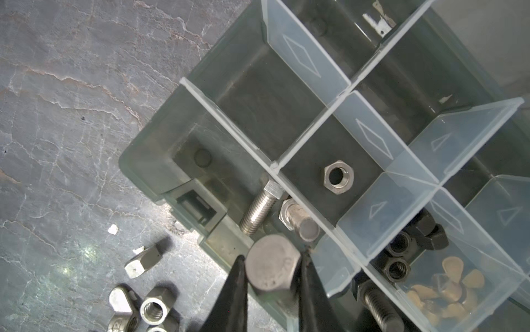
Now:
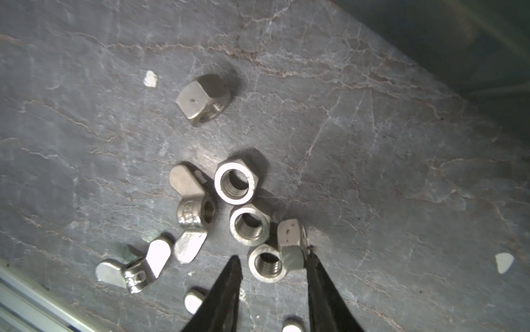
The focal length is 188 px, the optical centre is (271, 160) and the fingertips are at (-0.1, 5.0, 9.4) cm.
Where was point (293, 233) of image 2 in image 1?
out of view
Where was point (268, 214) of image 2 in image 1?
[173, 330]
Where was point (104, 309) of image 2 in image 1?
out of view
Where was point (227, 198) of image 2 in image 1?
[147, 320]
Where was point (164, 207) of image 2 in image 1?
[99, 312]
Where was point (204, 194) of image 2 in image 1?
[132, 312]
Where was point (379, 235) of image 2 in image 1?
out of view
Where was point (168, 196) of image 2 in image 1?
[105, 305]
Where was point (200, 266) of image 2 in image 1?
out of view
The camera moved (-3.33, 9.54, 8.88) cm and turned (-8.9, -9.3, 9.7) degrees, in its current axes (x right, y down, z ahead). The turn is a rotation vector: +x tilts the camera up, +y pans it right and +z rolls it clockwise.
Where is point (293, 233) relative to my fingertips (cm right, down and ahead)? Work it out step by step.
Match in image 1: out of view, so can't triangulate
Depth by eye ≈ 9.7 cm
Right of the camera ≈ 1.1 cm
Down from the camera ≈ 3.6 cm
Offset = (right, down, depth) - fingertips = (1.1, 3.6, 9.7) - (-0.1, 5.0, 9.4) = (1.2, -1.4, 0.3) cm
If I closed now, would that point be between the fingertips? maybe
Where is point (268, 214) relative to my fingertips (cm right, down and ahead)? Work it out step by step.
Match in image 1: (173, 330)
Lens distortion: small, but non-square pixels can throw off triangulation
Depth by eye ≈ 10.6 cm
Right of the camera = (x - centre x) · depth / focal length = (268 - 271) · 10.6 / 188 = -0.2 cm
Down from the camera = (y - centre y) · depth / focal length = (214 - 160) · 10.6 / 188 = 3.0 cm
Offset = (right, down, depth) - fingertips = (-0.2, 3.0, 10.6) - (-0.1, 5.0, 9.4) = (-0.1, -2.0, 1.2) cm
If I closed now, would that point be between the fingertips? no
